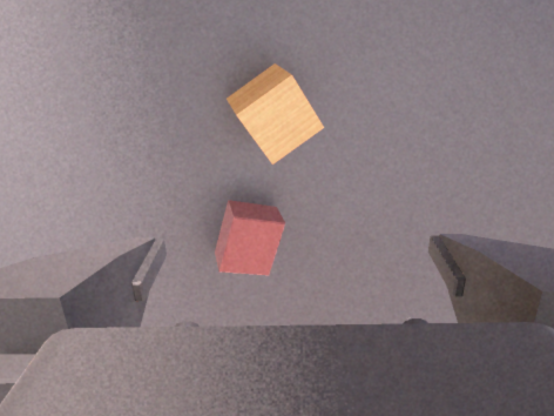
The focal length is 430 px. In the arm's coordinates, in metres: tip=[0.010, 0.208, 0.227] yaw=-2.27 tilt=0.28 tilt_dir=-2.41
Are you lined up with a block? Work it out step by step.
Block: at (275, 112)
Going straight down, the gripper lands at: (204, 75)
Error right in the picture ≈ 0.042 m
Error up in the picture ≈ -0.019 m
Picture right, in the arm's axes = (cos(yaw), sin(yaw)) = (cos(-2.27), sin(-2.27)) = (-0.644, -0.765)
Picture up, in the arm's axes = (-sin(yaw), cos(yaw)) = (0.765, -0.644)
Move = error right × picture right + error up × picture up = 0.042 × (-0.644, -0.765) + (-0.019) × (0.765, -0.644) = (-0.042, -0.020) m
New position = tip + move = (0.010, 0.208) + (-0.042, -0.020) = (-0.032, 0.188) m
Distance to move = √((-0.042)² + (-0.020)²) = 0.047 m
Lined up (within 0.02 m)? 0.047 ≥ 0.02, so no
